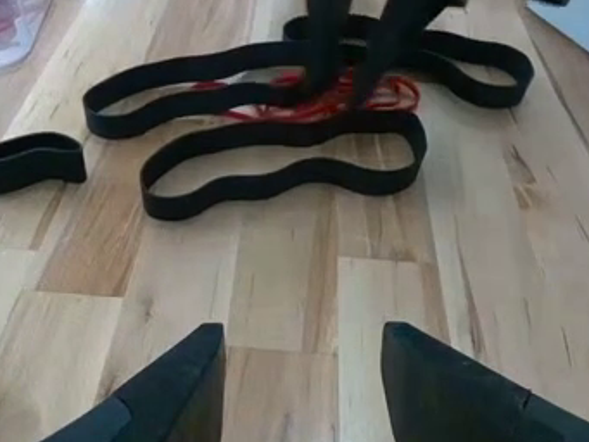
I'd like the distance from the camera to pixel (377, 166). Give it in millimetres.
I'd estimate 292 mm.
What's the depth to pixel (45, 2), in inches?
Around 15.0 in.
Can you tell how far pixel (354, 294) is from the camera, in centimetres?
It's about 23.4 cm away.
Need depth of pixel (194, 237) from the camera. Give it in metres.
Depth: 0.250 m.
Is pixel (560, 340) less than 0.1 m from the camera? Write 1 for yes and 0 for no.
0
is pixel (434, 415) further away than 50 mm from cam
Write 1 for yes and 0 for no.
1
